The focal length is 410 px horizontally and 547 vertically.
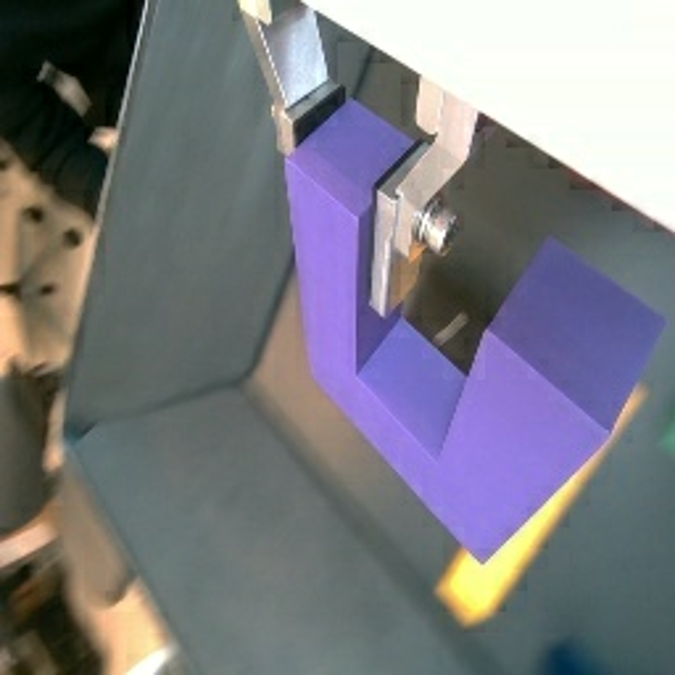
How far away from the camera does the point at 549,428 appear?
10.0 cm

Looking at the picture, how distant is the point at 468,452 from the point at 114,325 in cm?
46.2

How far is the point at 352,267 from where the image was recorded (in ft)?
0.423

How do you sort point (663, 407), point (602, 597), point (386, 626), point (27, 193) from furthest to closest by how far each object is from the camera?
point (27, 193) → point (386, 626) → point (602, 597) → point (663, 407)

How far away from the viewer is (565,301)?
0.102 m

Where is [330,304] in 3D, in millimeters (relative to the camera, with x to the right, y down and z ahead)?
(0, -9, 151)

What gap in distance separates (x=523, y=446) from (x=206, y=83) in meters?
0.411

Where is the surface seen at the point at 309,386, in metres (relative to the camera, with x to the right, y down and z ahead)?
(-0.025, 0.045, 0.503)

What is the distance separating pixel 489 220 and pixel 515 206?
0.079 ft

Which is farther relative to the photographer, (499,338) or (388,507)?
(388,507)

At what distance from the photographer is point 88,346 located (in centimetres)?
48.0

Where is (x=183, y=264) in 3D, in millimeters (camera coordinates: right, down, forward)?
(-171, -63, 479)

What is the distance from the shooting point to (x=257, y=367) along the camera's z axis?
0.542 metres

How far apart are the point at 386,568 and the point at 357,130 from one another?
1.331 feet

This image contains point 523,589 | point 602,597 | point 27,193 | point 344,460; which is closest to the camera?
point 602,597

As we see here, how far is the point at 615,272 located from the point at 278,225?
33.5 cm

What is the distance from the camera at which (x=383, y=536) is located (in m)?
0.463

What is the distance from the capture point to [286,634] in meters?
0.426

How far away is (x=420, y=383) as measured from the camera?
167mm

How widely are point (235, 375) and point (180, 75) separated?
27.0 centimetres

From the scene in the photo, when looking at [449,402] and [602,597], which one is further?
[602,597]

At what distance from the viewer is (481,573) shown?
0.374m

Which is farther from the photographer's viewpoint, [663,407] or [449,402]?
[663,407]
